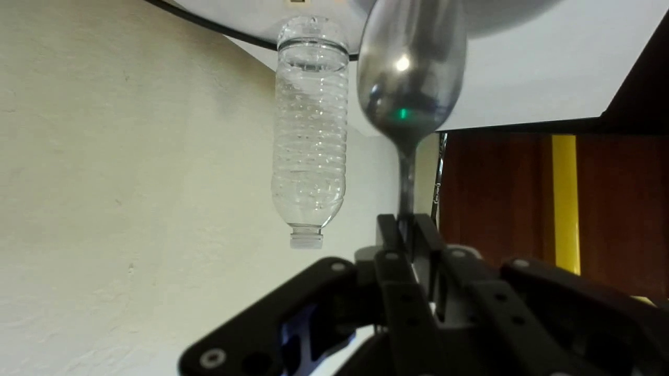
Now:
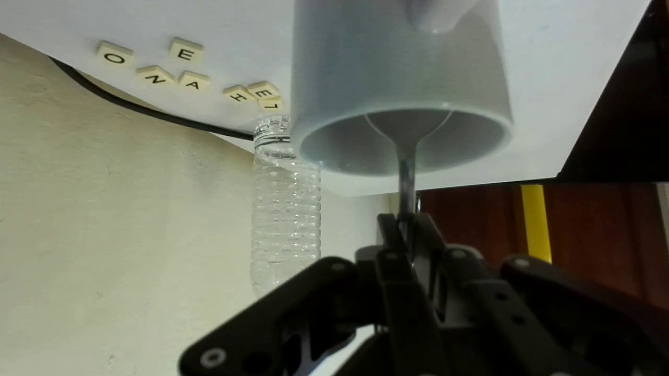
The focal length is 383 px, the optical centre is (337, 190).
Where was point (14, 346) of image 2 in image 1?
[34, 241]
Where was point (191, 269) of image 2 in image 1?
[210, 191]
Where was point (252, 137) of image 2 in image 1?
[275, 45]
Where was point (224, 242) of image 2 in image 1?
[244, 169]
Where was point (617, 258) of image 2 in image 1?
[647, 220]
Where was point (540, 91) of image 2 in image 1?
out of view
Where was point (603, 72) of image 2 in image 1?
out of view
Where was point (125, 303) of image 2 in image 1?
[145, 215]
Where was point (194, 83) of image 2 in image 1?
out of view
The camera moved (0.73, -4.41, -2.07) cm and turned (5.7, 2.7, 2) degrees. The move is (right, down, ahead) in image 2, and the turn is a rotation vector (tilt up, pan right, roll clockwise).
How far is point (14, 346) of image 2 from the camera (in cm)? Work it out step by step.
Match in image 1: (34, 241)
Lens distortion: small
With the camera's turn undone = (34, 241) rotated by (-5.7, -2.7, -2) degrees = (0, 295)
Parallax in y = 295 - 346 = -51 px
Pixels from centre = 295 - 190 = 105 px
Depth = (focal length × move down - pixels from centre × move ahead) / parallax = (383 × (-4.41) - 105 × (-2.07)) / (-51) = (-1689.03 - (-217.35)) / (-51) = -1471.68 / (-51) = 28.9 cm
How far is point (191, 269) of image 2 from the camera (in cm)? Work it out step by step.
Match in image 1: (210, 191)
Lens distortion: small
With the camera's turn undone = (210, 191) rotated by (-5.7, -2.7, -2) degrees = (190, 234)
Parallax in y = 234 - 269 = -35 px
Pixels from centre = 234 - 190 = 44 px
Depth = (focal length × move down - pixels from centre × move ahead) / parallax = (383 × (-4.41) - 44 × (-2.07)) / (-35) = (-1689.03 - (-91.08)) / (-35) = -1597.95 / (-35) = 45.7 cm
